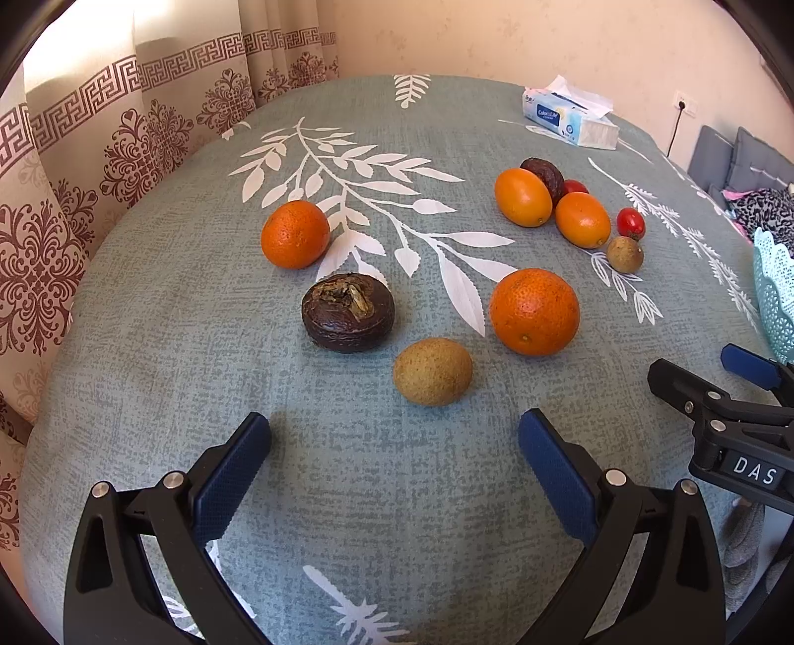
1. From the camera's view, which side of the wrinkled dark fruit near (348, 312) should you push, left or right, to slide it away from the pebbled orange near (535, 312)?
right
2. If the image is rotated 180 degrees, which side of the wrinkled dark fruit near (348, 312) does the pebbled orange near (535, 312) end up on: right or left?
left
